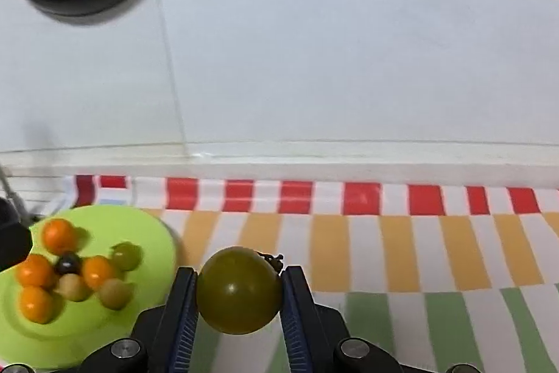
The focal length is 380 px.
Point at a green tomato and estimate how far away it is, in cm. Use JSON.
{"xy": [238, 289], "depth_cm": 11.0}
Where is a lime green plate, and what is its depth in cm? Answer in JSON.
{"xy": [82, 328], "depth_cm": 28.6}
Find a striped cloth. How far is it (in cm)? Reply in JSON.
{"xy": [525, 286], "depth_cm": 26.4}
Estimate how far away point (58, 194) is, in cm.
49.4
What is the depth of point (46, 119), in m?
0.460
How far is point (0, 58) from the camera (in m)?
0.418
